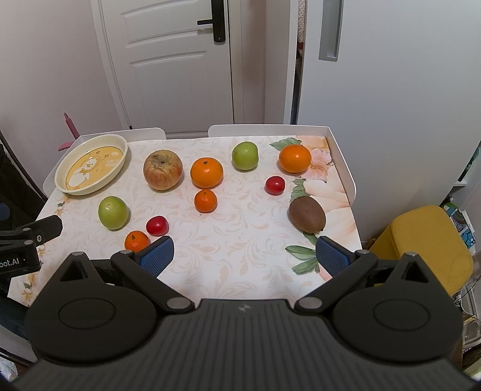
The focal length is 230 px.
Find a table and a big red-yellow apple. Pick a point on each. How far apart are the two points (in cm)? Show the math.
Table: at (346, 168), depth ≈ 38.6 cm
Big red-yellow apple: at (163, 170), depth ≈ 36.5 cm
Difference in the image plane ≈ 32.7 cm
Depth difference = 38.6 − 36.5 = 2.1 cm
Distance = √(difference in the image plane² + depth difference²) = √(32.7² + 2.1²) = 32.8 cm
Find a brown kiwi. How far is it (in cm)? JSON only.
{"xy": [307, 214], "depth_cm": 32.0}
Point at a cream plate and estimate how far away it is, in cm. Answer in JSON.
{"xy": [119, 167], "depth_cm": 42.0}
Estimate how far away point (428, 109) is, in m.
0.484
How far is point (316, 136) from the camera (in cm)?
49.5
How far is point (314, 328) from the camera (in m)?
0.046
